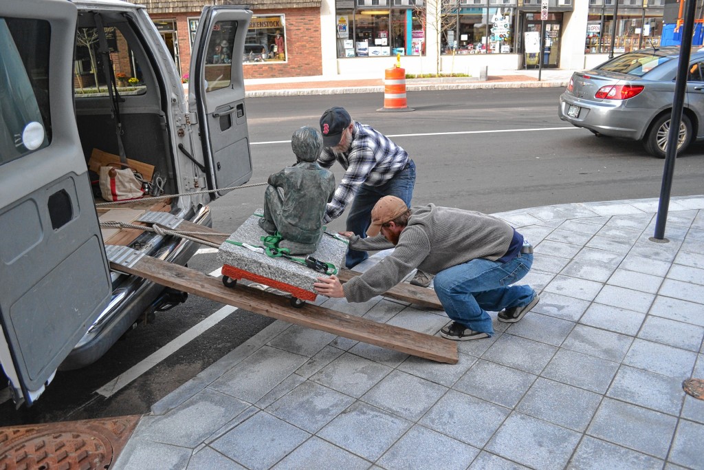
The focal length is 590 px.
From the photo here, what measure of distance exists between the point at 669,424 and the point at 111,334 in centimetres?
313

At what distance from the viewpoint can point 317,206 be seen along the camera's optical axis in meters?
3.83

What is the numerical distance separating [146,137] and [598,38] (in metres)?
24.8

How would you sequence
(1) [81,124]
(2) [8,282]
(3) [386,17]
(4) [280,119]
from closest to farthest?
(2) [8,282]
(1) [81,124]
(4) [280,119]
(3) [386,17]

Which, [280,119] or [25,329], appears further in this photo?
[280,119]

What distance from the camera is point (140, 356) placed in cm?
428

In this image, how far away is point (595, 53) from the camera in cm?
2538

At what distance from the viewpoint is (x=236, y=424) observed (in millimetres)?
3307

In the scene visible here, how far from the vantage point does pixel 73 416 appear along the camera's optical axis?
3.64m

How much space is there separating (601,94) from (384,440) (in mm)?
8154

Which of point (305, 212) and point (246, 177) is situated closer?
point (305, 212)

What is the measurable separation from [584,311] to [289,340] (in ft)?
7.22

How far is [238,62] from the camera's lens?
218 inches

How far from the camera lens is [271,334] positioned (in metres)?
4.35

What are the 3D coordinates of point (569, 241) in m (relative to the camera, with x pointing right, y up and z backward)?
(2.13, -0.06, -5.82)

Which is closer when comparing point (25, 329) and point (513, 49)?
point (25, 329)

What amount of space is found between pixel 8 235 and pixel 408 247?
2152mm

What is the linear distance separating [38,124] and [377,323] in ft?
7.61

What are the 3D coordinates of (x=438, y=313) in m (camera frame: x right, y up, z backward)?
(0.67, -0.60, -4.56)

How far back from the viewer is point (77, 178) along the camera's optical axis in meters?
3.03

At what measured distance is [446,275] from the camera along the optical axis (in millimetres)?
3883

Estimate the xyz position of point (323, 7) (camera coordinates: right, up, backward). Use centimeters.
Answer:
(-114, 908, -2378)

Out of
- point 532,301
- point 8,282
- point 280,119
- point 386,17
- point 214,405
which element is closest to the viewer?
point 8,282
